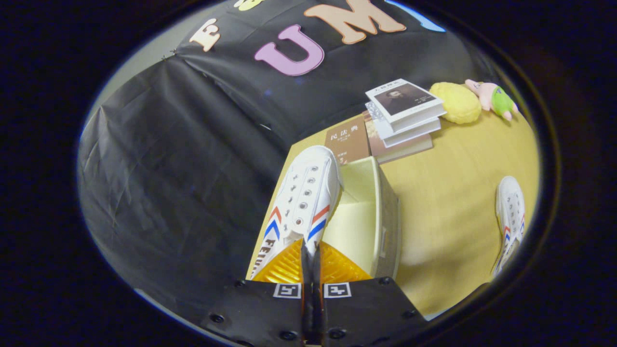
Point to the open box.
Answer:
[385,212]

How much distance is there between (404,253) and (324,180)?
25.4 cm

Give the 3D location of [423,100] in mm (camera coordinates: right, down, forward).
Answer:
(290, -237, 281)

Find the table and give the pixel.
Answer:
(448, 212)

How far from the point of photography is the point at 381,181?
196 millimetres

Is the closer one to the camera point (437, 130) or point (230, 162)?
point (437, 130)

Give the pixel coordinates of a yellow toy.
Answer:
(455,102)

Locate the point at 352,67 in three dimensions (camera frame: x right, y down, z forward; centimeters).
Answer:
(19.1, -60.6, 54.3)

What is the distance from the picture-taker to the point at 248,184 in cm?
83.1

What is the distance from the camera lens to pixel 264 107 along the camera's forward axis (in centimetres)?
82.8

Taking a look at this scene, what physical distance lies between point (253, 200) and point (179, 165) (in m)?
0.465

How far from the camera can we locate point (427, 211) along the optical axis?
261 mm

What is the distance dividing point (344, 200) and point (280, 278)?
320 millimetres

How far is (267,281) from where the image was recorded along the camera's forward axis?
0.249 feet

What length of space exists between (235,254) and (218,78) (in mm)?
1171

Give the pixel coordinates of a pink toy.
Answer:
(491,98)

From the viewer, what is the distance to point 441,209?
240 millimetres

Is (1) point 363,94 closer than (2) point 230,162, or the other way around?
(1) point 363,94

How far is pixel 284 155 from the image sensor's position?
1022 mm

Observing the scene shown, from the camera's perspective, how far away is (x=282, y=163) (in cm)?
100.9

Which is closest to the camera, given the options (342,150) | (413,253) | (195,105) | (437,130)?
(413,253)
